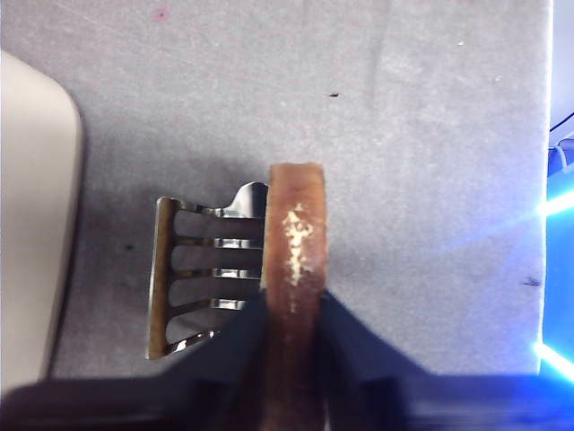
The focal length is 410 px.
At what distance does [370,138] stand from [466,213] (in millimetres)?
74

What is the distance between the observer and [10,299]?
8.49 inches

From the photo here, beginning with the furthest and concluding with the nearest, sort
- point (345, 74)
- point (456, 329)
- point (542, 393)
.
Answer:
point (345, 74), point (456, 329), point (542, 393)

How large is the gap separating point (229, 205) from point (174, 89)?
0.09 metres

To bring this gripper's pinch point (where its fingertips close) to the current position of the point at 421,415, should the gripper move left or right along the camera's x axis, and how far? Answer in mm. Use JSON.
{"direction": "right", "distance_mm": 16}

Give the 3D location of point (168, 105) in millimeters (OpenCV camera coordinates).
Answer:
(-86, -76, 280)

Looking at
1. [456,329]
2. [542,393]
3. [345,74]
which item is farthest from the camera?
[345,74]

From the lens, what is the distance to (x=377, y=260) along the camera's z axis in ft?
0.83

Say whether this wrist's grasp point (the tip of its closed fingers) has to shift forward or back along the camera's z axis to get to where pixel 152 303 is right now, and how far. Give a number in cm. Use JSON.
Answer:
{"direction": "forward", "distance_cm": 7.7}

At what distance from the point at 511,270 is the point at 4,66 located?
0.30 metres

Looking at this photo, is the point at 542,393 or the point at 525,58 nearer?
the point at 542,393

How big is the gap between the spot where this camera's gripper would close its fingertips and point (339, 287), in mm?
126

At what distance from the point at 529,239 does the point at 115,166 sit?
269mm

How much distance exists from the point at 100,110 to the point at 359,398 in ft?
0.92

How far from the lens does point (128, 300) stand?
10.70 inches

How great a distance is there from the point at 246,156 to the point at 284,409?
191 millimetres

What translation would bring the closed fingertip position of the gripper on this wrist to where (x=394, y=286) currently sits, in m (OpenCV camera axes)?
(0.061, 0.017, 0.117)

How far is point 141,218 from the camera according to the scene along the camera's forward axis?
276 mm

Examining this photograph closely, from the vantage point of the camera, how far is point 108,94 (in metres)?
0.29

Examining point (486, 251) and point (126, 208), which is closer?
point (486, 251)

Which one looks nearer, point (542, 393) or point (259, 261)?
point (542, 393)

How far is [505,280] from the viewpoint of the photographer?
241 millimetres

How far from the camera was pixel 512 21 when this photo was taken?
0.25m

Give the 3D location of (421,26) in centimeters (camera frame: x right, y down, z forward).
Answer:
(8.0, -12.0, 25.9)

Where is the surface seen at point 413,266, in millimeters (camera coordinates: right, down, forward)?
(73, 31, 249)

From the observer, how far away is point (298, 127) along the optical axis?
0.27 meters

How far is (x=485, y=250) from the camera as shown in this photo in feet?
0.80
